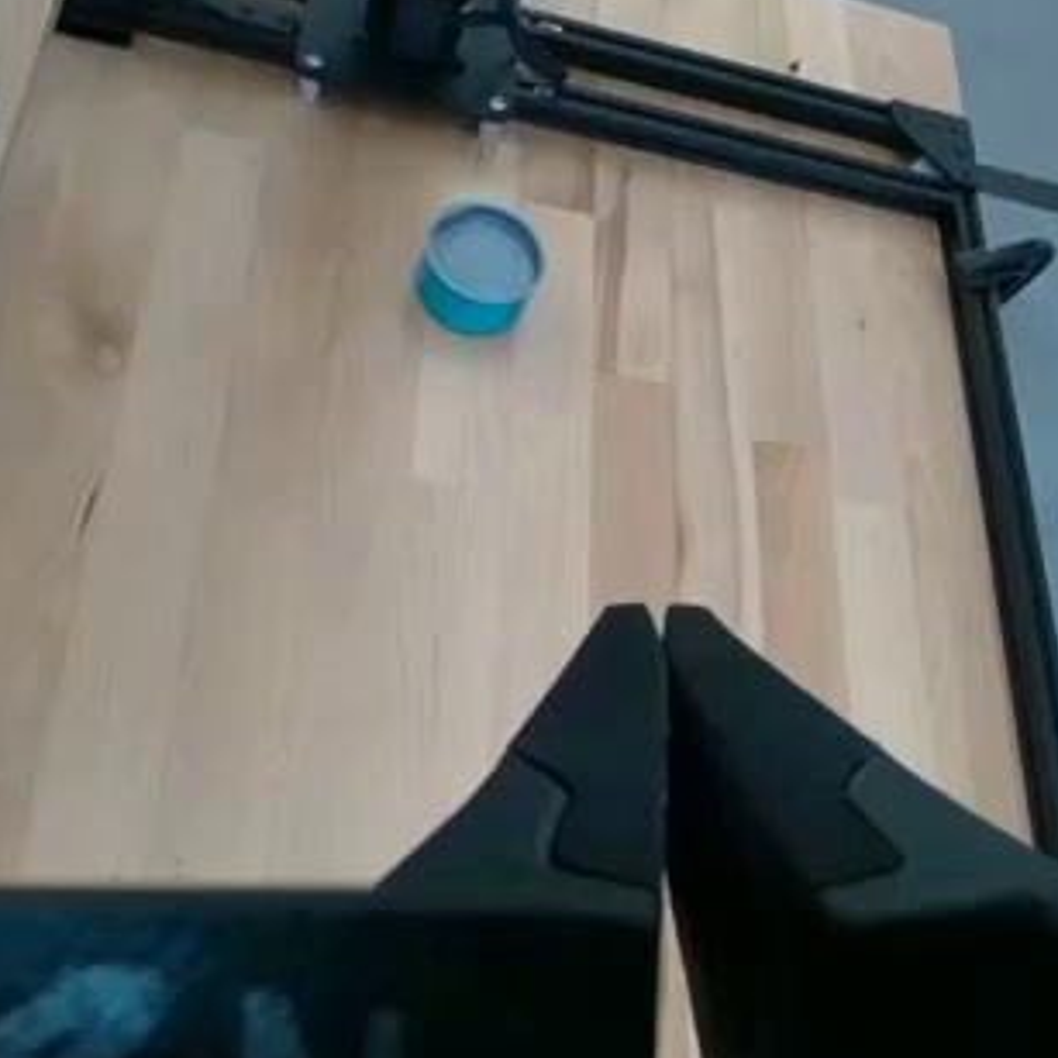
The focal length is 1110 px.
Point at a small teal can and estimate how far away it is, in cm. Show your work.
Position in the image: (484, 246)
Edge pixels: (448, 328), (508, 208)
Span in the image = √((508 − 448)² + (328 − 208)²) = 134 px
Physical span ≈ 7.4 cm
Distance from the camera = focal length × physical span / span in the image = 1110 × 7.4 / 134 = 61.3 cm
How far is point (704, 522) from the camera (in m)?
0.593
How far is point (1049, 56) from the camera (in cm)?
237.9
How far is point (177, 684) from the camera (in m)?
0.482
